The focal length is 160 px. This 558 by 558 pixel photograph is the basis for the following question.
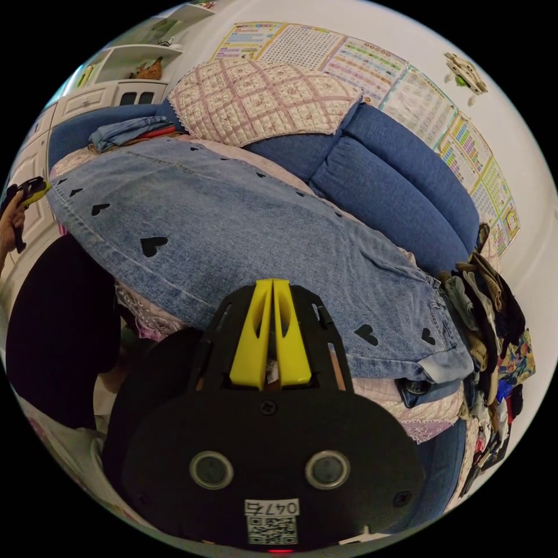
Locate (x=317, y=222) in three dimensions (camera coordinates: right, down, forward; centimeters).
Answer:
(14.1, -25.2, 62.6)

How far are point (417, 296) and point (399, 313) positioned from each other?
19.8cm

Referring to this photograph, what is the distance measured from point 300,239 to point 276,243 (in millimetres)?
94

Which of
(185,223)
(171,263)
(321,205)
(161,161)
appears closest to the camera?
(171,263)

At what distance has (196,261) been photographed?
1.237 feet

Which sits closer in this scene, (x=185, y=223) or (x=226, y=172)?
(x=185, y=223)

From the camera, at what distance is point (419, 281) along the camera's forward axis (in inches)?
25.42

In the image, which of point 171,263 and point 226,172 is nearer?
point 171,263

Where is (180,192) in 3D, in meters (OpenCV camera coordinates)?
(-0.398, -0.367, 0.514)

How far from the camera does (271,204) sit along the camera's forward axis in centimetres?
62.0

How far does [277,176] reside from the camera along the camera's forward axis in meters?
1.082

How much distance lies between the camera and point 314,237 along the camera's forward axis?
0.588 meters

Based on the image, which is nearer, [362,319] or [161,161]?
[362,319]

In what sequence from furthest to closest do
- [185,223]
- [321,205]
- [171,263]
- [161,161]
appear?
1. [321,205]
2. [161,161]
3. [185,223]
4. [171,263]

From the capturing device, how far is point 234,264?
416mm

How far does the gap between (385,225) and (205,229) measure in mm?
1321

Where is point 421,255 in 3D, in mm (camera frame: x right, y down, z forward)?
(1260, -276, 1164)

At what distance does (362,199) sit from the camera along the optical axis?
109.3 cm

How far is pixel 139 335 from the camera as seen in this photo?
51.8cm

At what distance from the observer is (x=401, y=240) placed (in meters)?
1.168

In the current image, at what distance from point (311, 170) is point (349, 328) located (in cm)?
129.9

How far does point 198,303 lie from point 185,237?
0.219 meters

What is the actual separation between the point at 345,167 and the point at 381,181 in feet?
1.007
